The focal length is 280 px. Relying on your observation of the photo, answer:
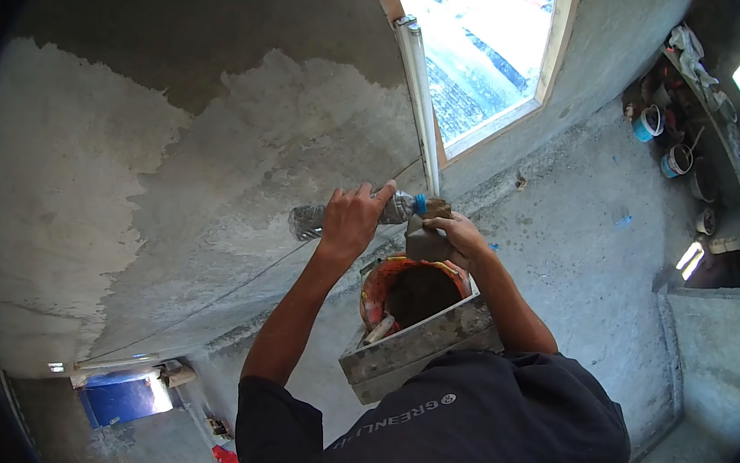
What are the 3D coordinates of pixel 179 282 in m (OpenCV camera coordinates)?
(-0.929, 0.255, 1.079)

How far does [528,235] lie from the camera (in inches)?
80.08

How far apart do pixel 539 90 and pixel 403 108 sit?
0.924 m

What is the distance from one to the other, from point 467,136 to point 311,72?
3.468ft

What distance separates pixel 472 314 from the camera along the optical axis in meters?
0.464

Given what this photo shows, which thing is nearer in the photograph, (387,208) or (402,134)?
(387,208)

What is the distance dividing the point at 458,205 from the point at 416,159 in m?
1.206

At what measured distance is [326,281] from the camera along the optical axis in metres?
0.370

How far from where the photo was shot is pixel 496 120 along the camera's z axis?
127.9 cm

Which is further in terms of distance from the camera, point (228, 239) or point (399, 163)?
point (399, 163)

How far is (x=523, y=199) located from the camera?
2070 mm

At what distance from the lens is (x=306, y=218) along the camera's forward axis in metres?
0.436

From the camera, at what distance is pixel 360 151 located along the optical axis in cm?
93.5

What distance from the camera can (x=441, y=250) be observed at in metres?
0.471

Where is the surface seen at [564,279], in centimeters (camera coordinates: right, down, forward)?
(165.3, 42.9, 188.2)

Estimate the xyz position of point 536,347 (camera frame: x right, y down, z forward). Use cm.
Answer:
(26.0, 18.8, 34.8)

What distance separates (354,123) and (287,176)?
281mm

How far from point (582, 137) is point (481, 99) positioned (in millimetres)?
1048

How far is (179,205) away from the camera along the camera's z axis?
67.9 cm

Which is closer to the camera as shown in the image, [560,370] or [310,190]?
[560,370]

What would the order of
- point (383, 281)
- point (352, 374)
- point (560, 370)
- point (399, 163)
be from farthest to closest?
point (399, 163), point (383, 281), point (352, 374), point (560, 370)

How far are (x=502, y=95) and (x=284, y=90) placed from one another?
78.48 inches

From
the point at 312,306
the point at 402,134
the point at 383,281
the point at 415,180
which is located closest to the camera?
the point at 312,306
